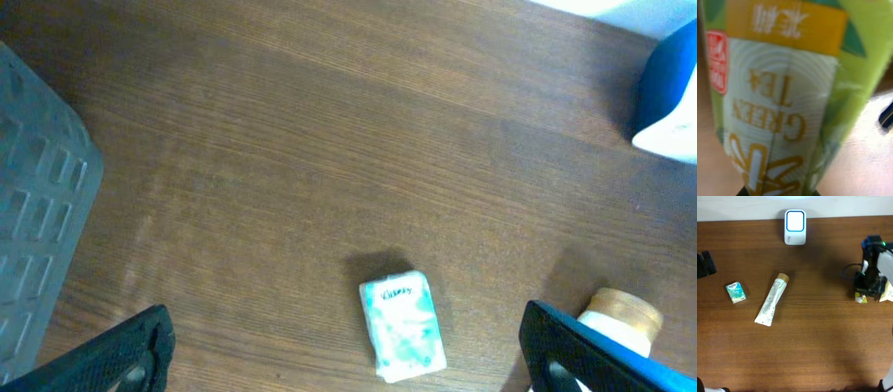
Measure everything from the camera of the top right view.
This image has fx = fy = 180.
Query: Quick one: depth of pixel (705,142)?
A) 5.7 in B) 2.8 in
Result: A
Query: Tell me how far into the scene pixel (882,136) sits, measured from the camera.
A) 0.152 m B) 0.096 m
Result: A
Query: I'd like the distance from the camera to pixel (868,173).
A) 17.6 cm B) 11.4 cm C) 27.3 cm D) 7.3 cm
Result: A
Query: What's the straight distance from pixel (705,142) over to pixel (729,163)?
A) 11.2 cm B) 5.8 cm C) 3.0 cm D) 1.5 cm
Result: C
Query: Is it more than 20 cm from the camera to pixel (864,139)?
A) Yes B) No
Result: B
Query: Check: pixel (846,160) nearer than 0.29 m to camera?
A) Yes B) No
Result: A
